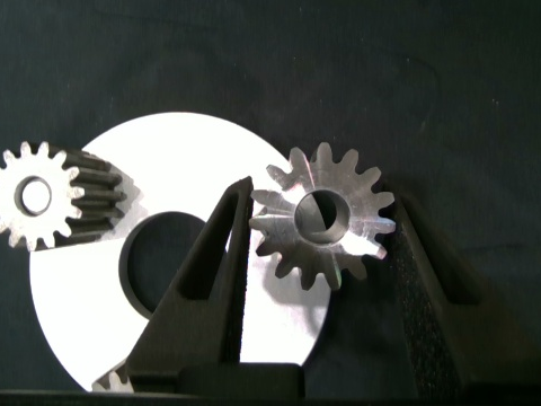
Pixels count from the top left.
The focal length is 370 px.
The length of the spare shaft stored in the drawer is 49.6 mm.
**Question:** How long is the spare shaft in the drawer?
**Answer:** 49.6 mm

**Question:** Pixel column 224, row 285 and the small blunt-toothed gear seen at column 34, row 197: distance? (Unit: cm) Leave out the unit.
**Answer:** 11

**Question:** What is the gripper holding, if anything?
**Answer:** A silver metal gear

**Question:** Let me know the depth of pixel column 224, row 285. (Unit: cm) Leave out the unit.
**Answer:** 8

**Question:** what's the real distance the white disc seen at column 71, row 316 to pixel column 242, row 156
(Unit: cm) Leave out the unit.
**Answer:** 11

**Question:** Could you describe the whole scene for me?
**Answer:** A shiny metal gear with a round hole sits between two black gripper fingers. Behind it, a large white disc with a hole in the middle lies on a dark surface. Another, longer gear is at the left, and part of a toothed piece peeks out near the bottom.

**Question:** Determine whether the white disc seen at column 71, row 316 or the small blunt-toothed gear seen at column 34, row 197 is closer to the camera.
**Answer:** small blunt-toothed gear

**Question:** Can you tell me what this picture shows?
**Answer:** It shows black gripper fingers around a metal gear, with a white disc and other gears on a dark surface.

